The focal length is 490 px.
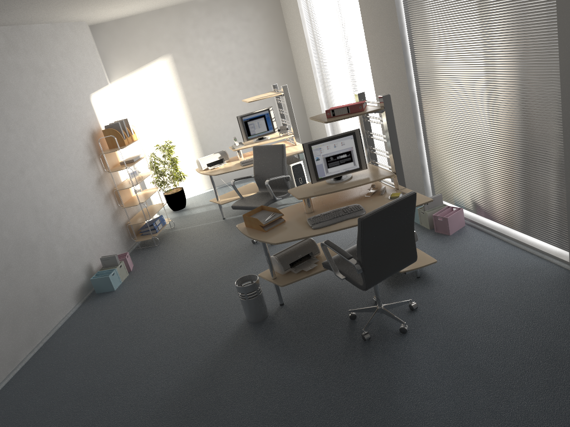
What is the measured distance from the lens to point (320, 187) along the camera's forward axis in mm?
4408

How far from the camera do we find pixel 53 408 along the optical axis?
152 inches

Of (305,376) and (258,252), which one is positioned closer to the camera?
(305,376)

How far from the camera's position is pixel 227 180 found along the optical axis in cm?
865

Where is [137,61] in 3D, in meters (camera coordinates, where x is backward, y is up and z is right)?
(-7.70, 2.37, -2.31)

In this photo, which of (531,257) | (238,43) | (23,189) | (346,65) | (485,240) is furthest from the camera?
(238,43)

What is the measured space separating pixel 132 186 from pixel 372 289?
141 inches

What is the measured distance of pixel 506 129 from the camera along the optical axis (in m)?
4.15

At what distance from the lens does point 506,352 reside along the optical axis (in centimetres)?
321

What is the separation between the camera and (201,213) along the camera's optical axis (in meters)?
7.51

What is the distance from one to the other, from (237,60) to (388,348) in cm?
599

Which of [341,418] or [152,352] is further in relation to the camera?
[152,352]

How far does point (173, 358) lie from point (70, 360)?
42.9 inches

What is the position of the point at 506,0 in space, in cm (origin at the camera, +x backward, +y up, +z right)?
(-369, 159, 165)

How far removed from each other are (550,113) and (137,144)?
620 cm

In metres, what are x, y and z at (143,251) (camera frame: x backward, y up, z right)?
(-6.61, -0.51, -1.90)

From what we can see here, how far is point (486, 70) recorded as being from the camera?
414cm

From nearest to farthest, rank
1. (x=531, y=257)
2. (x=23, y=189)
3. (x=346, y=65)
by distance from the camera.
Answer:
1. (x=531, y=257)
2. (x=23, y=189)
3. (x=346, y=65)

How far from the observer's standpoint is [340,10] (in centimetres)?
631

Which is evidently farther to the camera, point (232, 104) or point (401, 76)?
point (232, 104)

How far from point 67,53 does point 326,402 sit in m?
5.26

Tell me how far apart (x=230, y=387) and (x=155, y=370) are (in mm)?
785

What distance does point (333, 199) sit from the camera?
14.8ft
